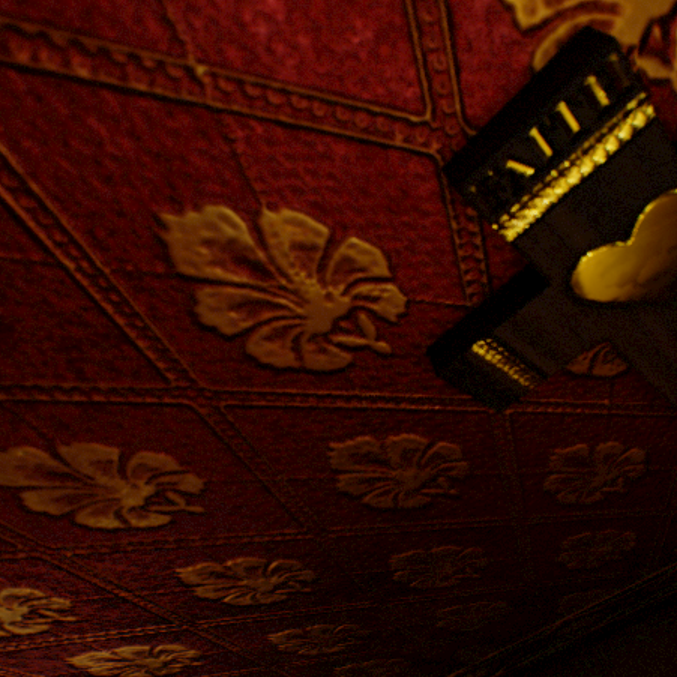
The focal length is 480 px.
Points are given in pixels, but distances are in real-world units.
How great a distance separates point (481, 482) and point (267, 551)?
14.0 inches

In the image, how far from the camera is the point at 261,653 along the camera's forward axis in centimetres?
111

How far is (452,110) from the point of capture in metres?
0.36

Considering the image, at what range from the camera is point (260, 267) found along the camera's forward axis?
0.43 metres

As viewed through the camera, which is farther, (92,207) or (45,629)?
(45,629)

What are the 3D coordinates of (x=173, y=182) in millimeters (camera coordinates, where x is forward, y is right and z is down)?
(372, -122, -118)

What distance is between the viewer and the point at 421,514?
2.59 feet

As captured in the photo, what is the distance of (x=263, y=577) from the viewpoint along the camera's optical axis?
0.85m

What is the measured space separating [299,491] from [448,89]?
0.54 meters

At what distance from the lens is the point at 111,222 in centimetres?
39

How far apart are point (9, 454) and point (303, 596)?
0.60 meters

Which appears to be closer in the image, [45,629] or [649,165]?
[649,165]

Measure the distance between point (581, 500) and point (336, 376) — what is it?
1.99ft

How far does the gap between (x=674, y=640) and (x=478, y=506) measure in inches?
45.7

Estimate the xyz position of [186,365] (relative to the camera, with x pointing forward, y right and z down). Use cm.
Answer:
(50, -15, 3)

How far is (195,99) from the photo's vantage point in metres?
0.33

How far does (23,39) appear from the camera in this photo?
0.99 feet

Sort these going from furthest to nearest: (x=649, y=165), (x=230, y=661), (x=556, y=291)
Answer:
(x=230, y=661) > (x=556, y=291) > (x=649, y=165)

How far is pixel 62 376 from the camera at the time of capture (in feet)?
1.60

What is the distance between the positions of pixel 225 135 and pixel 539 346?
0.36m

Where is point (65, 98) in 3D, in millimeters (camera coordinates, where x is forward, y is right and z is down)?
(326, -175, -157)

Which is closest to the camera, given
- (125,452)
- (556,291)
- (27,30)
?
(27,30)

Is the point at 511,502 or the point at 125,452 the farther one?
the point at 511,502
